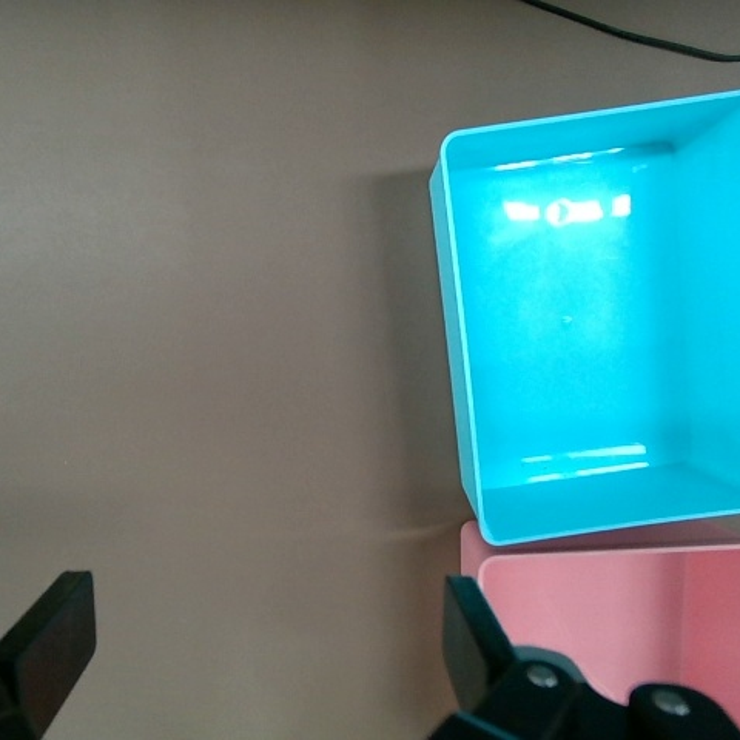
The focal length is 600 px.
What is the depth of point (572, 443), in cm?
55.9
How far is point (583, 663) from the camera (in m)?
0.579
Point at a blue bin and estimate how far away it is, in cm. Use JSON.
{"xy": [606, 245], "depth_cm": 53.7}
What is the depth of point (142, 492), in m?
0.564
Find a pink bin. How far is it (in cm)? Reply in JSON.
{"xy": [671, 602], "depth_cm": 57.1}
